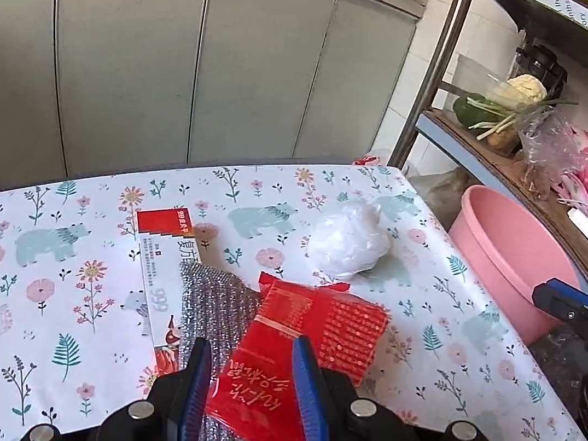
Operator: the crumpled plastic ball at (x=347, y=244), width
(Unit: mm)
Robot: 68 millimeters.
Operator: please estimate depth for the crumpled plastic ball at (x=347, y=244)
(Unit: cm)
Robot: 24.7 centimeters.
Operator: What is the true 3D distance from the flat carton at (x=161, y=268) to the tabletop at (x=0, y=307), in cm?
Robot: 12.5 centimeters.
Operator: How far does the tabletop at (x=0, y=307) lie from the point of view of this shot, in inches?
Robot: 7.4 inches.
